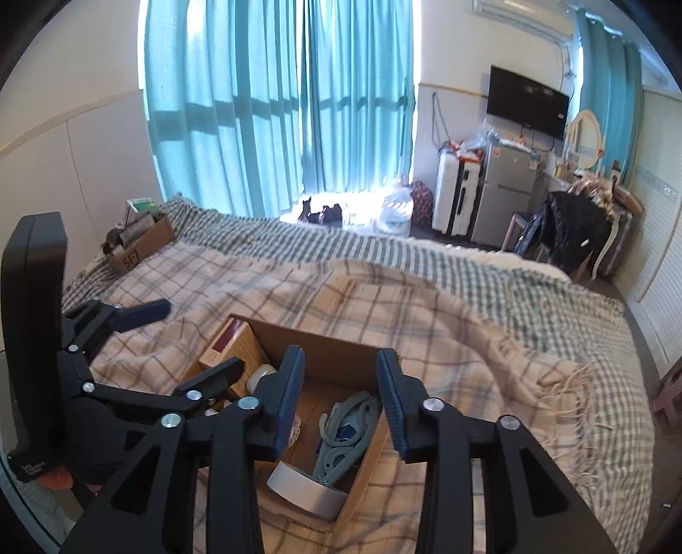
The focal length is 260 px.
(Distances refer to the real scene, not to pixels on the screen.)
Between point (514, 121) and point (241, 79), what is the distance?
1925 millimetres

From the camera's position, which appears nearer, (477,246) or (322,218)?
(477,246)

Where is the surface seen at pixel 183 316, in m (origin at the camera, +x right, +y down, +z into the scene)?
(-0.260, 0.050, 0.378)

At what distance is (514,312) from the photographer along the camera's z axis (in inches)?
15.77

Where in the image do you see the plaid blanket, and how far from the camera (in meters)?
(448, 307), 0.378 meters

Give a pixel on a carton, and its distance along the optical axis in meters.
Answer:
(230, 346), 0.277 meters

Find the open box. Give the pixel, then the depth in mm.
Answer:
(327, 346), 280 mm

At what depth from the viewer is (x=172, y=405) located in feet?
0.316

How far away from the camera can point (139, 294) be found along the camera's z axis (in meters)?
0.410

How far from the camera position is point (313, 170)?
7.283ft

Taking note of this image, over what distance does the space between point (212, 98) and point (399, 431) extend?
140.4 centimetres

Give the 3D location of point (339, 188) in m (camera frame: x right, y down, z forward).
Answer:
(-0.007, -0.921, 2.364)

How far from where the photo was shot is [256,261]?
1.777 feet

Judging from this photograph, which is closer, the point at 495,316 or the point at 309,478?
the point at 309,478

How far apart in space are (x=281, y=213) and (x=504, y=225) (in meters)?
1.699

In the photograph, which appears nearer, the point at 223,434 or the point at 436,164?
the point at 223,434

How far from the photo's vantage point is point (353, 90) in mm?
1743

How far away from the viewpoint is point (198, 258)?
541 millimetres

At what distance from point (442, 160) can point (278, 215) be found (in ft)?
4.213

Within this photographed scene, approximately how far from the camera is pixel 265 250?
0.574 m

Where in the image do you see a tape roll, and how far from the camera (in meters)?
(307, 490), 0.178 meters
